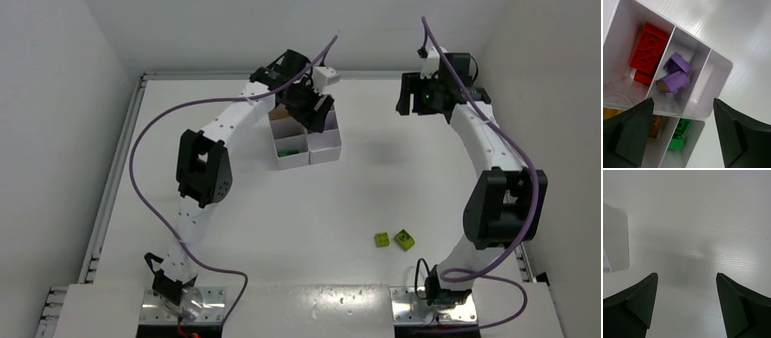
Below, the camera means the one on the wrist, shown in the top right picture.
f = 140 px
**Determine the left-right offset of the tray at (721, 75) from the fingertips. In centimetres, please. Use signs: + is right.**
+6

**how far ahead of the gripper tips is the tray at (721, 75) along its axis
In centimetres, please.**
7

